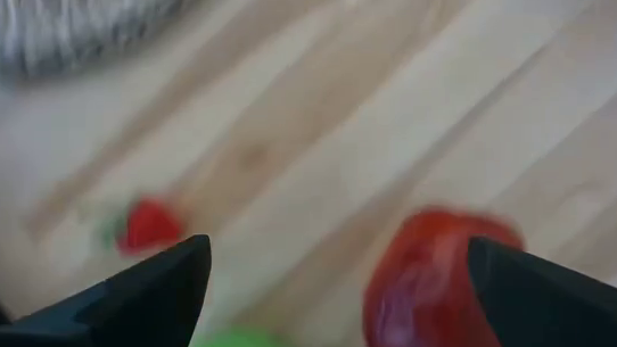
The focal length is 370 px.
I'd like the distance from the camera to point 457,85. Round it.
roughly 8 in
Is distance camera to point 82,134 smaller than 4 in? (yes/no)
no
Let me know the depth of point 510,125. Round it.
roughly 8 in
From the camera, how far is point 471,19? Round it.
roughly 8 in
